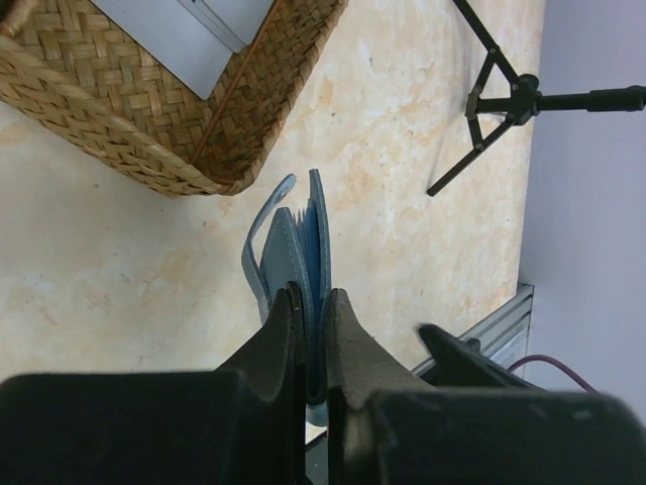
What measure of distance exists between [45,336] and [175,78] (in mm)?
143

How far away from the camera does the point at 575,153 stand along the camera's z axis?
62.4 cm

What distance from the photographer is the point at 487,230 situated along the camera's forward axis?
0.558 m

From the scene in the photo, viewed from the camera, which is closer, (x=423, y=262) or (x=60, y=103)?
(x=60, y=103)

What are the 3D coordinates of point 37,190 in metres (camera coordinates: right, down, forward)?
(-0.127, -0.023, 0.190)

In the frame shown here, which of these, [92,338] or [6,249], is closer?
[6,249]

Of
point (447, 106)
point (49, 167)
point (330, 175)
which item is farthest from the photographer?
point (447, 106)

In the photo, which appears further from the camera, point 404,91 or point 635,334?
point 635,334

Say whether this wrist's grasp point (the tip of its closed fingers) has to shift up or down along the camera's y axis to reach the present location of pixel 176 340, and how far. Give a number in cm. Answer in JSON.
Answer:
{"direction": "down", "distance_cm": 3.8}

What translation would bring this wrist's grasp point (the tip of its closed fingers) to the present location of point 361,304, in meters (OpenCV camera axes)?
(0.037, 0.035, 0.236)

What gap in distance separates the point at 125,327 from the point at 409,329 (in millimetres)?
300

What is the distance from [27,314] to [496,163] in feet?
1.683

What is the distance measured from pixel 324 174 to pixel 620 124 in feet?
1.582

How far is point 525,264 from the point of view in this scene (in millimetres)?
712

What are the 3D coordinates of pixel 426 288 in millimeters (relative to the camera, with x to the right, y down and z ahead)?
(110, 49, 466)

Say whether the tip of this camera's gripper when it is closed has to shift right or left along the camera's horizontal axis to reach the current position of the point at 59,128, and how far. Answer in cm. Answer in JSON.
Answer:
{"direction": "left", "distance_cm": 10.3}

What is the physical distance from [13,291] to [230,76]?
15.4 centimetres

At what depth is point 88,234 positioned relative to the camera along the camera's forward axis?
8.24 inches

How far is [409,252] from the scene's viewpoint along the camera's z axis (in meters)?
0.429

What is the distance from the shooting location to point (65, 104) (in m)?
0.150

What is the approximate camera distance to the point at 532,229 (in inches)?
27.14

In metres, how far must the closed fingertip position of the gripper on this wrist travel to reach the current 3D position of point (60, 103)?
0.113

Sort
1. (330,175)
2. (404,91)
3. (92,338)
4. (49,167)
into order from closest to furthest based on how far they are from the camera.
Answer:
(49,167) < (92,338) < (330,175) < (404,91)

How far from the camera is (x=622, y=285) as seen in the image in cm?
61.9

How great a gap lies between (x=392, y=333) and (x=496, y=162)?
266 mm

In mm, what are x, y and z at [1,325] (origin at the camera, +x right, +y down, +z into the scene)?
(-142, 37, 189)

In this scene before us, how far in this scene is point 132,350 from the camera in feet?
0.772
